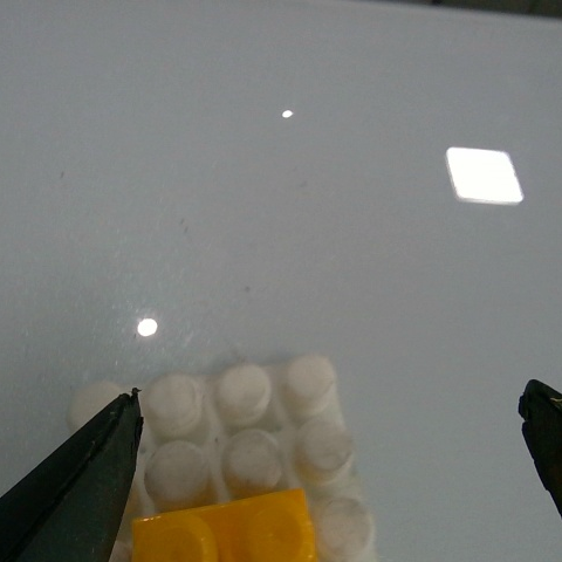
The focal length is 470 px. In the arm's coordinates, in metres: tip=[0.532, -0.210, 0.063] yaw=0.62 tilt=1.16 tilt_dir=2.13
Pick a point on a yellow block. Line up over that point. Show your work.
Yellow block: pixel (267, 527)
Spot straight below the gripper: (252, 500)
Error right in the picture: about 0.001 m
Error up in the picture: about -0.016 m
Picture right, in the arm's axes = (cos(yaw), sin(yaw)) = (cos(0.62), sin(0.62)) = (0.814, 0.581)
Picture up, in the arm's axes = (-sin(yaw), cos(yaw)) = (-0.581, 0.814)
Move = error right * picture right + error up * picture up = 0.001 * (0.814, 0.581) + (-0.016) * (-0.581, 0.814) = (0.010, -0.012) m
Goal = tip + move = (0.532, -0.210) + (0.010, -0.012) = (0.542, -0.222) m
Distance to move = sqrt(0.010^2 + (-0.012)^2) = 0.016 m
Already lined up (within 0.02 m)? 0.016 < 0.02, so yes
